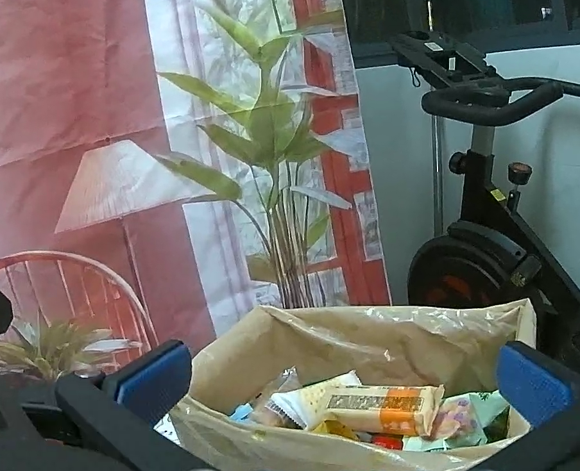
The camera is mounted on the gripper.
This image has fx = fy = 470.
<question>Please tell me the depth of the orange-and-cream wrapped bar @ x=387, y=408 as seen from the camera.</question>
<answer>About 417 mm from the camera.</answer>
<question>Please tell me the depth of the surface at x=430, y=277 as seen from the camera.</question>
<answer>About 1334 mm from the camera.</answer>
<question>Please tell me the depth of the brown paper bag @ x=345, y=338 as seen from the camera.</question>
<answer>About 526 mm from the camera.</answer>
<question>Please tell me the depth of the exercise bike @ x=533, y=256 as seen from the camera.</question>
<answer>About 1034 mm from the camera.</answer>
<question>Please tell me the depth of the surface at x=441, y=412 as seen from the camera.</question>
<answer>About 408 mm from the camera.</answer>
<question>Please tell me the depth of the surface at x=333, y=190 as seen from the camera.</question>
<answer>About 977 mm from the camera.</answer>
